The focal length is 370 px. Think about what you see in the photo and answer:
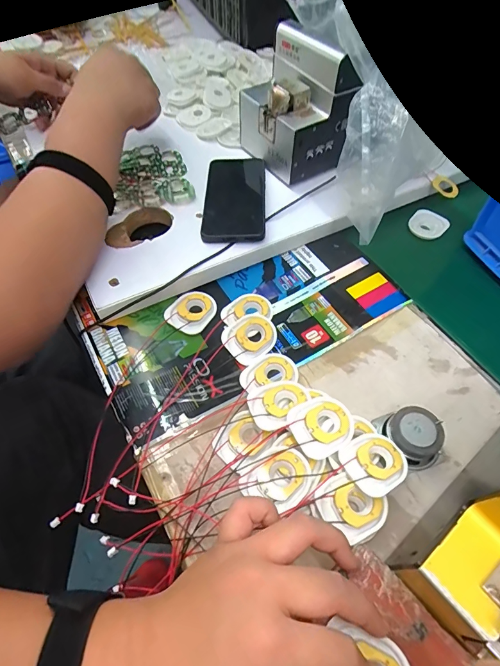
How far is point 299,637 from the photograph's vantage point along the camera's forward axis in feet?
0.611

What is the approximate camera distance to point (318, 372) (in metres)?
0.392

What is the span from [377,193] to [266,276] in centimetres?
15.7

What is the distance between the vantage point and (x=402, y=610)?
0.245 meters

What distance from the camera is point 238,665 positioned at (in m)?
0.179

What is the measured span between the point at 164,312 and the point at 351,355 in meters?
0.214

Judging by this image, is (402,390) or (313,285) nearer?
(402,390)

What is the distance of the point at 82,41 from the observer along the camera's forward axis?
868mm

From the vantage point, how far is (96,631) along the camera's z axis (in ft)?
0.669

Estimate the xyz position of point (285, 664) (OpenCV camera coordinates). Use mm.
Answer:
(17, 159, 177)

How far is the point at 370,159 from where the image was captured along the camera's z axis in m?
0.384

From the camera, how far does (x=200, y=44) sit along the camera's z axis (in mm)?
741

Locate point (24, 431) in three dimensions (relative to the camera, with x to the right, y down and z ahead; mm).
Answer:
(-255, 111, 418)

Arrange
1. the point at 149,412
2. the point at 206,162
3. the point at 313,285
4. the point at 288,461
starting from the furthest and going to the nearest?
the point at 206,162 > the point at 313,285 > the point at 149,412 > the point at 288,461

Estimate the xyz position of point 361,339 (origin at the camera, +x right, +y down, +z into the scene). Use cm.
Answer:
(12.4, 0.7, 41.1)

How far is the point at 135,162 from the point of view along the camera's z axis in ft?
1.771

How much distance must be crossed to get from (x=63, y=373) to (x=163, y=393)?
0.794 feet

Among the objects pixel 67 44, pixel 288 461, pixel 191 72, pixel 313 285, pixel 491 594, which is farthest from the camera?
pixel 67 44

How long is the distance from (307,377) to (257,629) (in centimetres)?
23.2

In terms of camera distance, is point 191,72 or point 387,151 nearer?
point 387,151

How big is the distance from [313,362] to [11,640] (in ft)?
1.017

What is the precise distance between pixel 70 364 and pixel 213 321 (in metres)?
0.246

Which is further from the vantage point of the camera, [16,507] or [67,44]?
[67,44]
